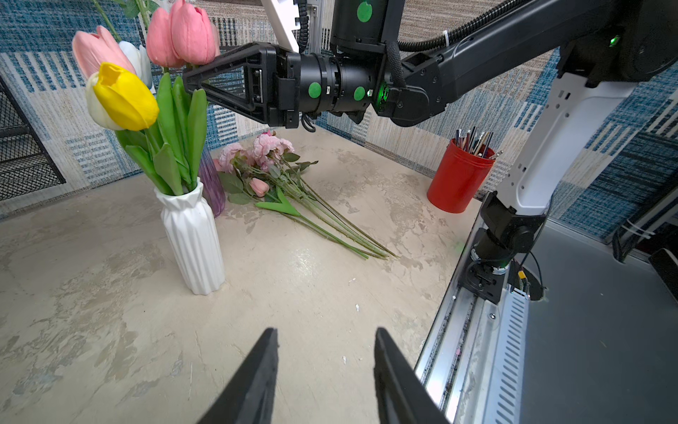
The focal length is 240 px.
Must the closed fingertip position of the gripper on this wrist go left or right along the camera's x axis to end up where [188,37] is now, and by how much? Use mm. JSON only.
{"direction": "left", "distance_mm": 120}

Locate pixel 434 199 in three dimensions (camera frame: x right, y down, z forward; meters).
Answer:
(0.292, -0.016, 0.649)

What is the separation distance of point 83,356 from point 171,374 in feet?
0.38

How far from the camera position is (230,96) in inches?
9.25

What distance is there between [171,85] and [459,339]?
506 mm

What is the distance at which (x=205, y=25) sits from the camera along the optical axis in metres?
0.21

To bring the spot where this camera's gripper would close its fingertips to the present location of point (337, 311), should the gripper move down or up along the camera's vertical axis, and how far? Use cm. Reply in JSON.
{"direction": "down", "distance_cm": 11.2}

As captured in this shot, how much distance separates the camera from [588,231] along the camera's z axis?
0.63 meters

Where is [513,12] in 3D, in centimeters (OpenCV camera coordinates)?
(19.7, -19.1, 25.1)

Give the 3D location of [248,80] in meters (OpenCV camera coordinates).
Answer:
(-0.077, -0.115, 0.232)

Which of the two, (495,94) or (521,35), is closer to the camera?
(521,35)

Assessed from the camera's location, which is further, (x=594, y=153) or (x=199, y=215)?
(x=594, y=153)

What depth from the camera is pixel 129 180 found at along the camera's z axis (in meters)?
0.58

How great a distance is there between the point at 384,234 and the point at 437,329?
0.674 ft

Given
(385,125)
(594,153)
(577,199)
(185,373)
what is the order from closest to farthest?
(185,373), (594,153), (577,199), (385,125)

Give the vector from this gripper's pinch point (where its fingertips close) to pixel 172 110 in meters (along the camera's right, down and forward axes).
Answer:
(-0.154, -0.139, 0.141)

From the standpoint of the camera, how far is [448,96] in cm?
28.3

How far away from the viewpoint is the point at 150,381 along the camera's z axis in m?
0.29

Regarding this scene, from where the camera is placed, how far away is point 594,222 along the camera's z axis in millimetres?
614

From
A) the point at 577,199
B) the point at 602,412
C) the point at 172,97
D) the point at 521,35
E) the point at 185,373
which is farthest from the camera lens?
the point at 577,199

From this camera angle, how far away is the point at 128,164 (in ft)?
1.94

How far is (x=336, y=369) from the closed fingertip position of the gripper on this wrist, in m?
0.28

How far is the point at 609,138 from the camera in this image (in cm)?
53.9

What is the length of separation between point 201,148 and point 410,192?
1.856ft

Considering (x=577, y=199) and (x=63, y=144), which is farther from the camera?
(x=577, y=199)

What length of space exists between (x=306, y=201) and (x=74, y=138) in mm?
502

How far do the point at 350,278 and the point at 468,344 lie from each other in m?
0.21
